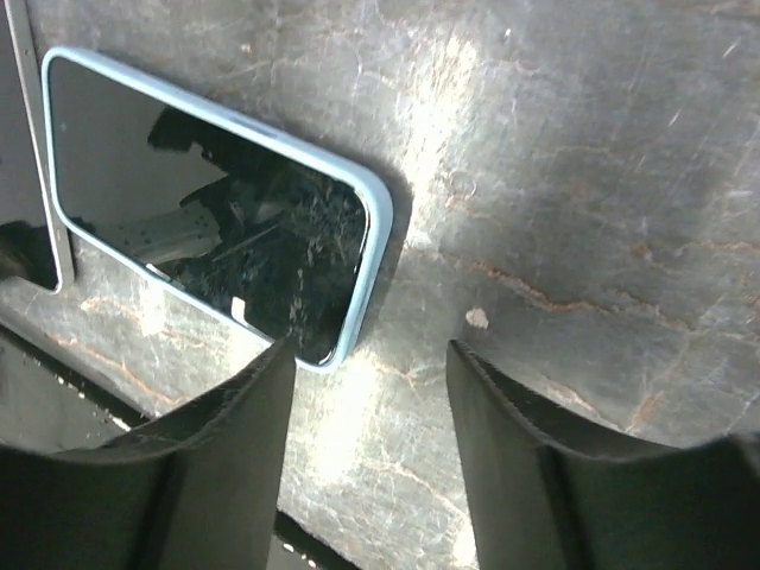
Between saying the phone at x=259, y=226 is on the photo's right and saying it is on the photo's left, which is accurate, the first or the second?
the second
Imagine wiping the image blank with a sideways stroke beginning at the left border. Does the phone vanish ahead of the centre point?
yes
